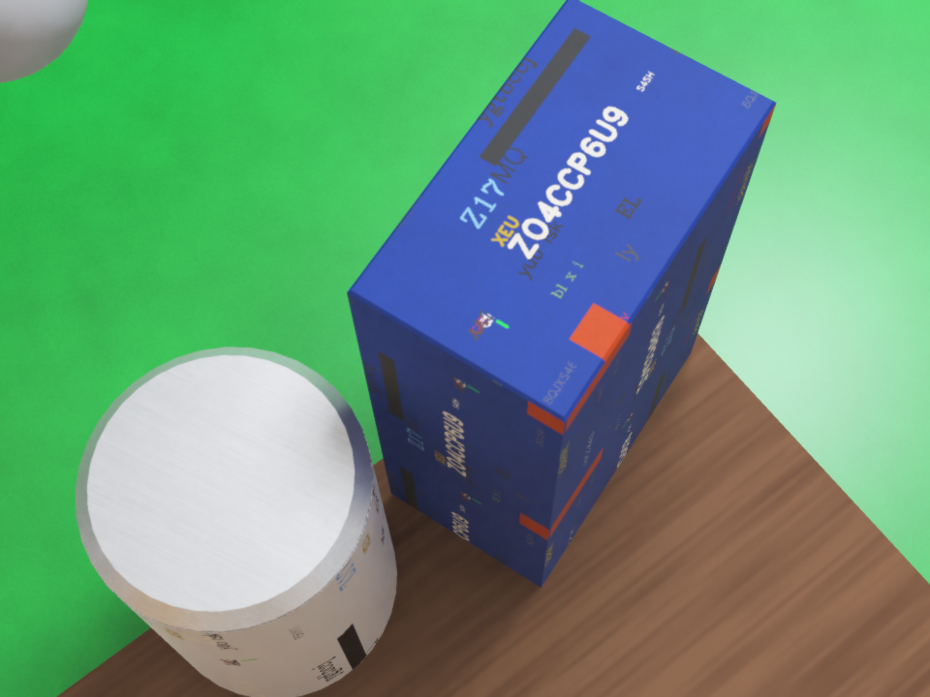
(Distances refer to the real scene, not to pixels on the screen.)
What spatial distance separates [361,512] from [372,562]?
3.4cm

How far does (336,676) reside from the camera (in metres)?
0.426

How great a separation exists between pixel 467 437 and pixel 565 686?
0.118 meters

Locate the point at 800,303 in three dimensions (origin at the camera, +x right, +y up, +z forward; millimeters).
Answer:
(115, 15, 485)

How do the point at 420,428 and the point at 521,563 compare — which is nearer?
the point at 420,428

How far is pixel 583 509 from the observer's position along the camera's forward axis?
436mm

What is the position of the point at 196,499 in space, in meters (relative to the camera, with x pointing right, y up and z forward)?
(-0.066, -0.037, 0.346)

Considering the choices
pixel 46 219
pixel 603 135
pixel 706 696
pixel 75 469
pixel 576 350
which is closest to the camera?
pixel 576 350

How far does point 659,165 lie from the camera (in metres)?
0.328

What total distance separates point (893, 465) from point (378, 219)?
194 mm

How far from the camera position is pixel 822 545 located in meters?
0.451

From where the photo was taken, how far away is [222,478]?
1.141 feet

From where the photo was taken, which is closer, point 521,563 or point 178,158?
point 521,563

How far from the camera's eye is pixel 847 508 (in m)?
0.456

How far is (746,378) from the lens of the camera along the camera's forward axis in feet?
1.556

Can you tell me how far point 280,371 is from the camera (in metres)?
0.359

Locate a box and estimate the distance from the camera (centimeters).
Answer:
(552, 283), 31.7 centimeters

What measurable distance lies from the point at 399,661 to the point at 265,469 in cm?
11.7
